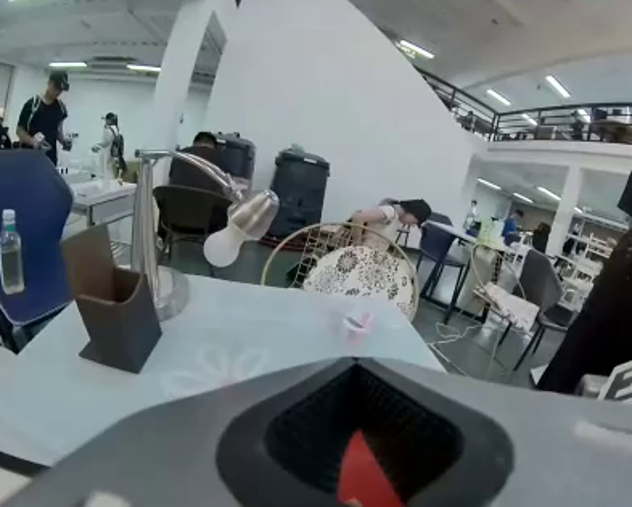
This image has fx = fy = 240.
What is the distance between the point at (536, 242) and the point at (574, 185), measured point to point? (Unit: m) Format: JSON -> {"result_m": 1.24}
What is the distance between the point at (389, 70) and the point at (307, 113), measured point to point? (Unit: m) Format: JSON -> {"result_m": 1.29}
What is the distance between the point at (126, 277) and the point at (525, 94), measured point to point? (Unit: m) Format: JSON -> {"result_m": 6.97}
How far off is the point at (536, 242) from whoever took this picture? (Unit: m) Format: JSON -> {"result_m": 2.72}
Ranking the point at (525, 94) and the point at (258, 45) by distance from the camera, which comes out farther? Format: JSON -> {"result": "point at (525, 94)"}
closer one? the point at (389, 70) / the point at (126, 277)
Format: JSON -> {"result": "point at (126, 277)"}
